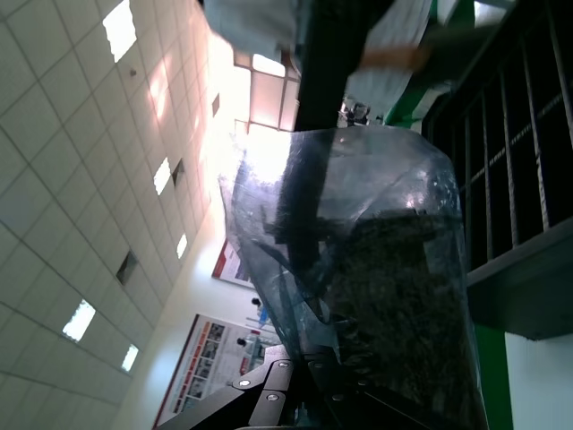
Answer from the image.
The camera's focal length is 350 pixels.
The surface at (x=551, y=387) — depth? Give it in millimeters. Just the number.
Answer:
394
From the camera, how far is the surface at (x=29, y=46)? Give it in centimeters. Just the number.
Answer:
312.9
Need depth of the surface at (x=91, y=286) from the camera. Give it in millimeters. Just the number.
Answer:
5141
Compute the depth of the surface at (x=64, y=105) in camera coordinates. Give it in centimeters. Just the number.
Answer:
370.5
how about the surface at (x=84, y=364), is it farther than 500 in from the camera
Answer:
No
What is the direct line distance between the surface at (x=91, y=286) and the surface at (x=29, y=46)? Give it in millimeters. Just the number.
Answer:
3315
